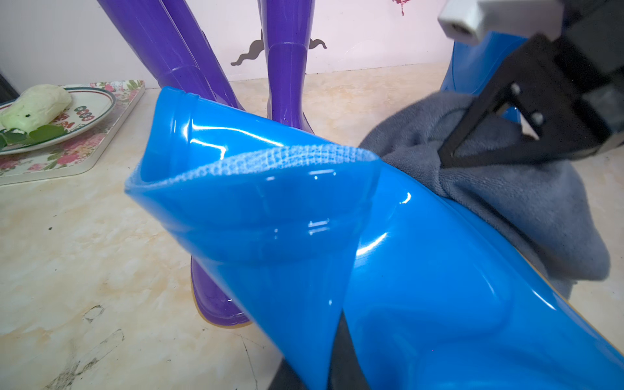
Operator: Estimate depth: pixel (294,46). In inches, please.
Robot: ~7.5 inches
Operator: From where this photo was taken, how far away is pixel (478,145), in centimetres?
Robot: ~16.7 centimetres
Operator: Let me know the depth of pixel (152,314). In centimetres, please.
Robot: ~18.6 centimetres
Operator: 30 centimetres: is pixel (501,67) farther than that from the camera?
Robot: no
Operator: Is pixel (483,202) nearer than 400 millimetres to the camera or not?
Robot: yes
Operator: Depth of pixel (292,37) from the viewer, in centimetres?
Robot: ~18.6 centimetres
